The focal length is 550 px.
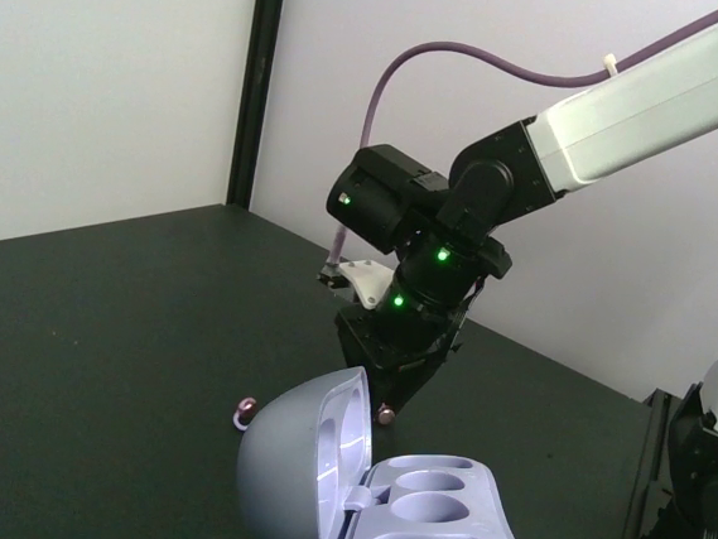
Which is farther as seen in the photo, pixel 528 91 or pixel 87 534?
pixel 528 91

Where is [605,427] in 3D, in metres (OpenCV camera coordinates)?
(0.270, 0.174, 0.573)

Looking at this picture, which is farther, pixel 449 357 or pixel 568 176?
pixel 449 357

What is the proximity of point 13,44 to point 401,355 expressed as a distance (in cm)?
52.7

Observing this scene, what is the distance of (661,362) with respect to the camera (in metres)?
0.647

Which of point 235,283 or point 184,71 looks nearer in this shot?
point 235,283

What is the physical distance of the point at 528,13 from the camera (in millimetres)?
641

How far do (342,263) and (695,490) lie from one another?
324mm

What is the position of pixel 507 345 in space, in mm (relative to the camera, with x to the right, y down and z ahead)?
(193, 98, 694)

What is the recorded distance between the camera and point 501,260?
1.303 ft

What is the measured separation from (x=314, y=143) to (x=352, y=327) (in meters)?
0.493

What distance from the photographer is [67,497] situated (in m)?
0.381

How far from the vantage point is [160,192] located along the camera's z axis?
2.774 feet

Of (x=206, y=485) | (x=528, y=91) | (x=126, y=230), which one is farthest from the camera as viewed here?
(x=126, y=230)

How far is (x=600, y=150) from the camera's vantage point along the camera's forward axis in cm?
31.6

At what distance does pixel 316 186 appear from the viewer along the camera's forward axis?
0.879 meters

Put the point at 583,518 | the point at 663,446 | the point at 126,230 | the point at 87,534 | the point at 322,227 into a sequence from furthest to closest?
the point at 322,227
the point at 126,230
the point at 663,446
the point at 583,518
the point at 87,534

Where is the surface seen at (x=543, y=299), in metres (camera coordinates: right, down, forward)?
(0.247, 0.041, 0.713)

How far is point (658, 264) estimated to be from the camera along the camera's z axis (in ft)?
2.045

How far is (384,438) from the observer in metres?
0.489

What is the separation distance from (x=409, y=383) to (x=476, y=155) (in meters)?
0.203

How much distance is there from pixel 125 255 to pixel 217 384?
0.872 ft

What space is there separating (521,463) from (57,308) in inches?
18.52
